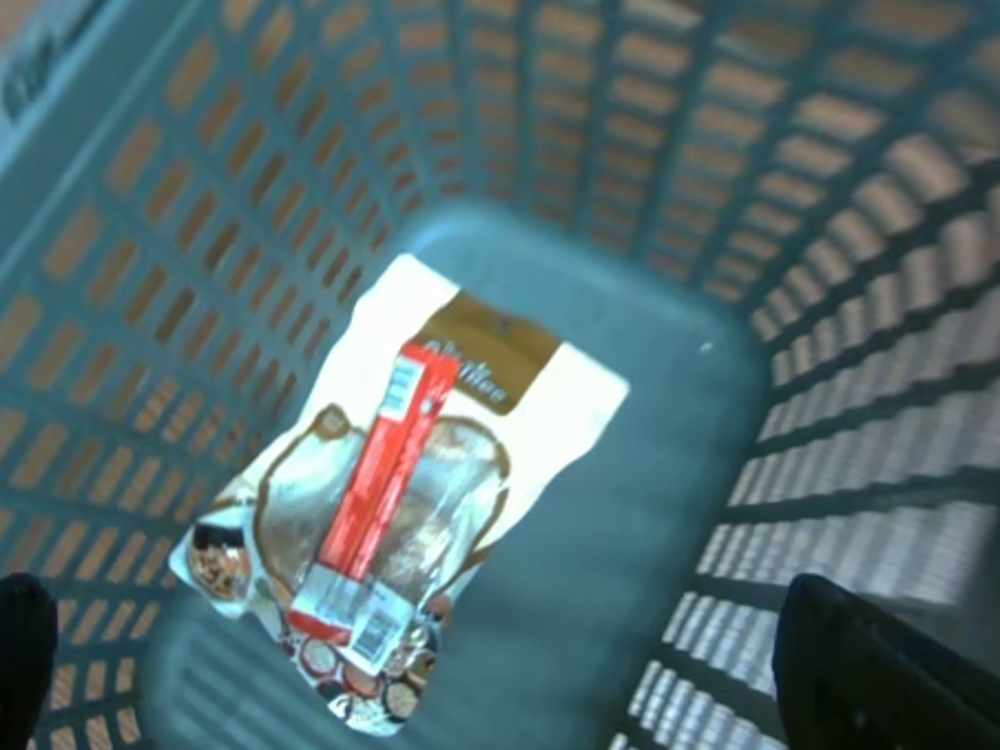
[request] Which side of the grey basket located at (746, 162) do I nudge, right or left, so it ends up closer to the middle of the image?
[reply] Right
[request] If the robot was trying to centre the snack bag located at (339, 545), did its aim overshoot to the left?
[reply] No
